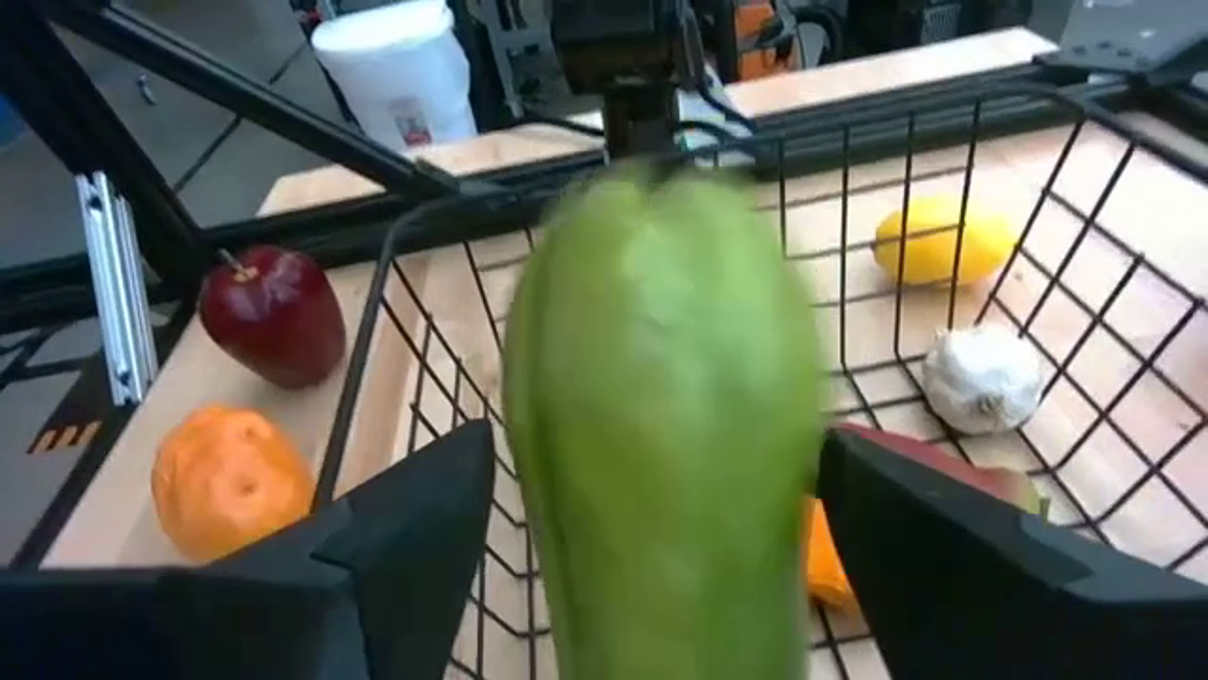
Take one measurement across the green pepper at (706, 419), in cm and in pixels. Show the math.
True span ≈ 5.3 cm
Edge pixels: (504, 419), (825, 419)
Apparent span = 825 - 504 = 321 px
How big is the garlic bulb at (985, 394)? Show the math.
True span ≈ 4.8 cm
Edge pixels: (976, 325), (991, 433)
Apparent span = sqrt((991 - 976)^2 + (433 - 325)^2) = 109 px
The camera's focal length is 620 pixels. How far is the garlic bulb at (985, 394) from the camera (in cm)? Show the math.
Distance from the camera = focal length * true span / apparent span = 620 * 4.8 / 109 = 27.3 cm
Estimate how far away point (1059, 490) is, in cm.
25.3
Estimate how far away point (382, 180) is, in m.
0.430
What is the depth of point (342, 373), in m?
0.380
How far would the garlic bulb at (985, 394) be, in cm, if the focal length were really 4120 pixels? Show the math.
Distance from the camera = focal length * true span / apparent span = 4120 * 4.8 / 109 = 181.4 cm
